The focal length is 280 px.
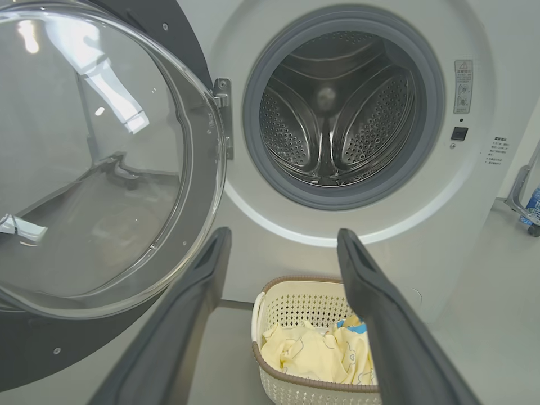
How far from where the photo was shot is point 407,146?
475mm

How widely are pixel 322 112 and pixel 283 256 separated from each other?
0.300 meters

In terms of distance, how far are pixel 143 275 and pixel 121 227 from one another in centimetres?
6.9

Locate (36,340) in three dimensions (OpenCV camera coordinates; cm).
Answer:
(-22.1, 13.0, 26.6)

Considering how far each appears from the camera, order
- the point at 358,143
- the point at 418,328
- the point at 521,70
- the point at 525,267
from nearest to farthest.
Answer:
the point at 418,328 → the point at 521,70 → the point at 358,143 → the point at 525,267

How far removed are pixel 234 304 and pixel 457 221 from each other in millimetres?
522

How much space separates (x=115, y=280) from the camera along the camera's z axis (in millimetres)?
331

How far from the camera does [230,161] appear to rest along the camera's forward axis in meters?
0.517

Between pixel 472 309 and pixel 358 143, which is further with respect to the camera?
pixel 472 309

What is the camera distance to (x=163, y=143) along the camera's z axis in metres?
0.344

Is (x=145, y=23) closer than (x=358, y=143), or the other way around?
(x=145, y=23)

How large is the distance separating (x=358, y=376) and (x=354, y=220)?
27.1 cm

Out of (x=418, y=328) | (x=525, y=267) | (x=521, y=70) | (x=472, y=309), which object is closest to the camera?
(x=418, y=328)

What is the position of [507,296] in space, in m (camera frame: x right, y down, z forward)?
(0.669, 0.265, 0.742)

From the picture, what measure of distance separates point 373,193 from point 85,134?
1.454 feet

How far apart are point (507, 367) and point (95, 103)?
0.863 m

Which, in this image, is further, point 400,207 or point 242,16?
point 400,207

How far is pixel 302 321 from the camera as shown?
0.627 m

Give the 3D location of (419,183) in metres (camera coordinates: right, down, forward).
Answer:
(0.270, -0.034, 0.490)

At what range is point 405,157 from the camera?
478 mm

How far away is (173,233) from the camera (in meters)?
0.389

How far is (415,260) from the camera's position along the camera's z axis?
551mm

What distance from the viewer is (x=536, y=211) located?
3.454ft
